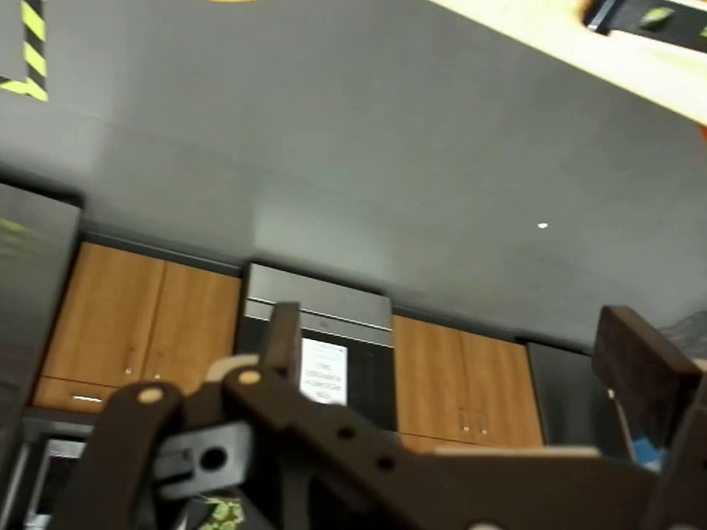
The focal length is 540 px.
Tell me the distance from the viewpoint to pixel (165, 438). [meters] 0.099 meters
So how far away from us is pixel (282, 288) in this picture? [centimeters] 234.5 centimeters
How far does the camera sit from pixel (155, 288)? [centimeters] 207.3 centimeters
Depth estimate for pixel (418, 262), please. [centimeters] 239.7 centimeters
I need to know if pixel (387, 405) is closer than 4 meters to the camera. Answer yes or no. yes
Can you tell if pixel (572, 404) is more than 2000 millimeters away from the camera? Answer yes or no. yes
